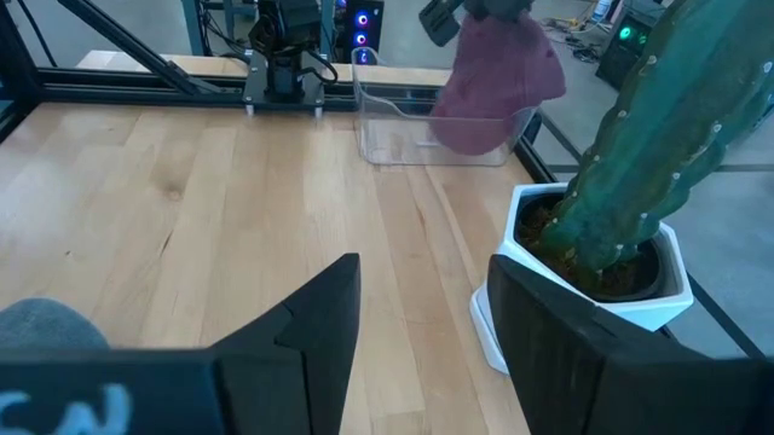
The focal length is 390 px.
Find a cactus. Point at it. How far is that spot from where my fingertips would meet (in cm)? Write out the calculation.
Where the fingertips would meet: at (425, 284), depth ≈ 10.9 cm
Cactus: at (629, 144), depth ≈ 23.2 cm
Forward = object depth - fingertip depth = 23.2 - 10.9 = 12.3 cm
Right of the fingertips ≈ 13.4 cm
Down from the fingertips ≈ -6.2 cm
Total distance = √(forward² + right² + down²) = √(12.3² + 13.4² + (-6.2)²) = 19.2 cm
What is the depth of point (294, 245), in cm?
43.3
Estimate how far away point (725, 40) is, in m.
0.19
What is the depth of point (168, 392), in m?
0.04
